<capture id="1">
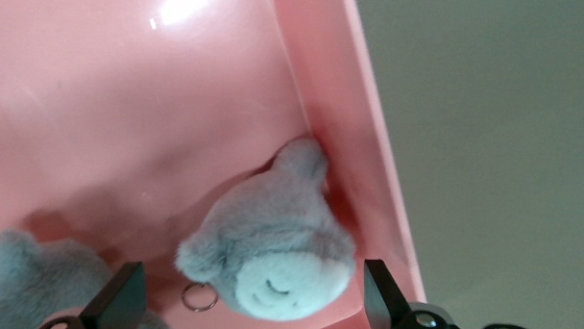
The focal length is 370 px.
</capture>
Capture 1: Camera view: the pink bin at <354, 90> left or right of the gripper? right
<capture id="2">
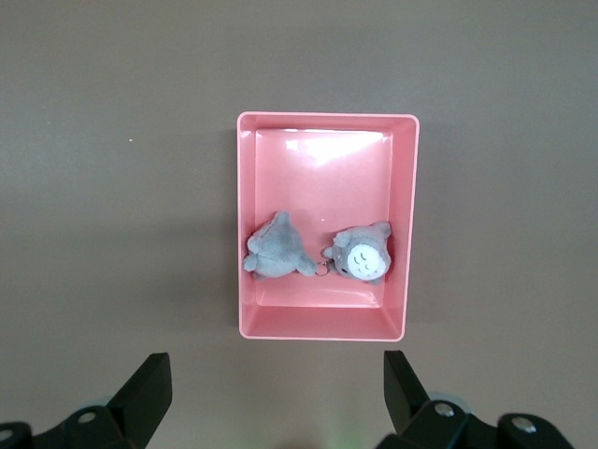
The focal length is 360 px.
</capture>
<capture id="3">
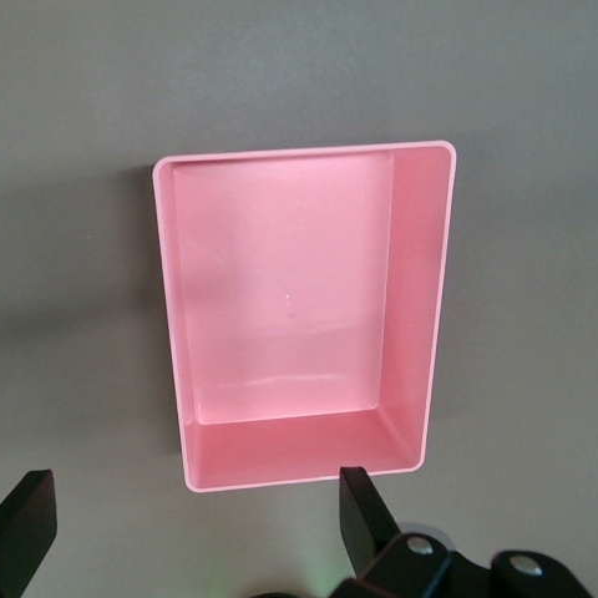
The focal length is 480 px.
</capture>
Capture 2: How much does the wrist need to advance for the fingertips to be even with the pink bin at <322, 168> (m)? 0.433
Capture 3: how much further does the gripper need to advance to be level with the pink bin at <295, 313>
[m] 0.364
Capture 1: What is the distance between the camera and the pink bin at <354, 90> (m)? 0.168
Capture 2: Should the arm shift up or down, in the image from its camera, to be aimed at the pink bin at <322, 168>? up
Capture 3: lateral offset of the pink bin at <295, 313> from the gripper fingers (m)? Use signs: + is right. +0.086
